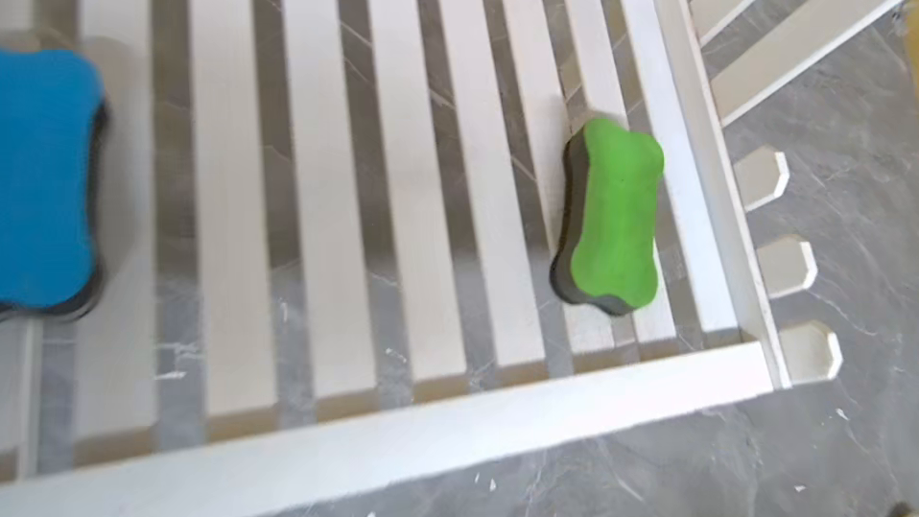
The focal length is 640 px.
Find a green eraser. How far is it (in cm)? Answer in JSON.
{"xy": [606, 275], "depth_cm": 23.6}
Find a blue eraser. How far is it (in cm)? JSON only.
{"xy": [11, 111], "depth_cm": 17.5}
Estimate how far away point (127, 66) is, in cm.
20.8
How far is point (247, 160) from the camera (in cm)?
21.6
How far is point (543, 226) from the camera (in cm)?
26.4
